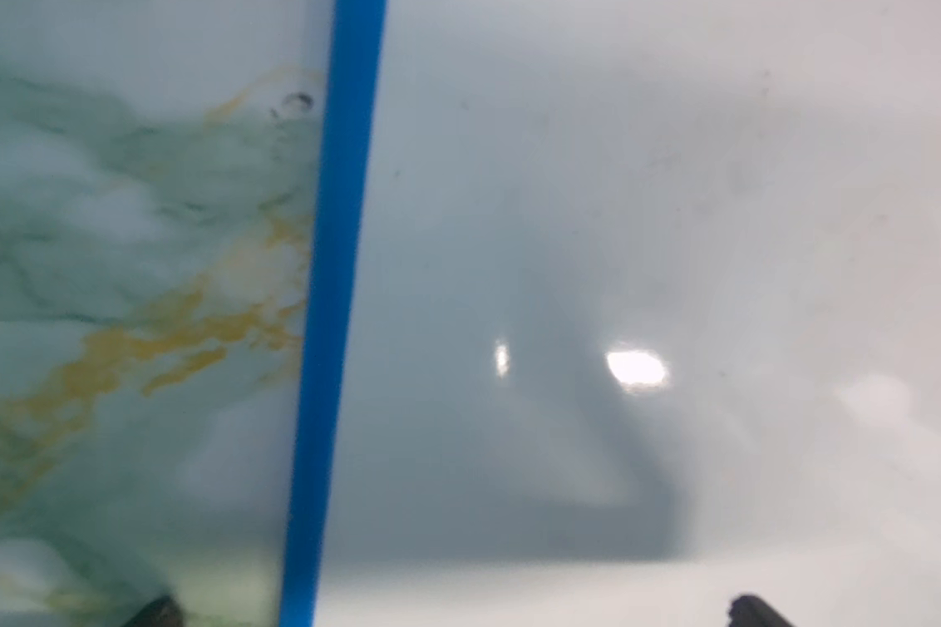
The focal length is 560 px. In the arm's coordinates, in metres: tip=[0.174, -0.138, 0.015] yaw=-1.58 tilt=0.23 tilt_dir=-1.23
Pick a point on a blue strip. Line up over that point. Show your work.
Blue strip: pixel (318, 367)
Where the gripper would land: (432, 586)
Gap right in the picture ≈ -0.017 m
Gap up in the picture ≈ 0.045 m
Picture right, in the arm's axes = (cos(yaw), sin(yaw)) = (cos(-1.58), sin(-1.58)) = (-0.009, -1.000)
Picture up, in the arm's axes = (-sin(yaw), cos(yaw)) = (1.000, -0.009)
Move = gap right · picture right + gap up · picture up = -0.017 · (-0.009, -1.000) + 0.045 · (1.000, -0.009) = (0.045, 0.017) m
Goal = tip + move = (0.174, -0.138) + (0.045, 0.017) = (0.219, -0.121) m
Distance to move = √(0.045² + 0.017²) = 0.048 m
Lined up before the move (within 0.02 m)? 0.048 ≥ 0.02, so no
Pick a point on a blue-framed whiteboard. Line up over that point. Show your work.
Blue-framed whiteboard: pixel (761, 287)
Where the gripper would land: (432, 586)
Gap right in the picture ≈ 0.055 m
Gap up in the picture ≈ 0.052 m
Picture right, in the arm's axes = (cos(yaw), sin(yaw)) = (cos(-1.58), sin(-1.58)) = (-0.009, -1.000)
Picture up, in the arm's axes = (-sin(yaw), cos(yaw)) = (1.000, -0.009)
Move = gap right · picture right + gap up · picture up = 0.055 · (-0.009, -1.000) + 0.052 · (1.000, -0.009) = (0.052, -0.055) m
Goal = tip + move = (0.174, -0.138) + (0.052, -0.055) = (0.226, -0.193) m
Distance to move = √(0.052² + (-0.055)²) = 0.076 m
Lined up before the move (within 0.02 m)? 0.076 ≥ 0.02, so no
